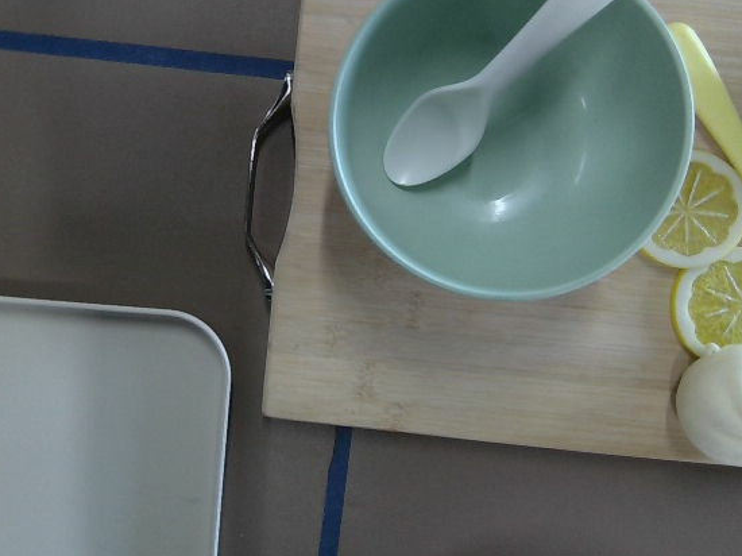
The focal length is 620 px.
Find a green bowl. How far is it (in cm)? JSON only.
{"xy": [571, 180], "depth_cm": 27.6}
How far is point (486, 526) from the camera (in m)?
0.327
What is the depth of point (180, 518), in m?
0.333
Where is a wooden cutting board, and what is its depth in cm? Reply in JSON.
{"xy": [375, 348], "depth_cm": 31.5}
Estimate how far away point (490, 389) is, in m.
0.315
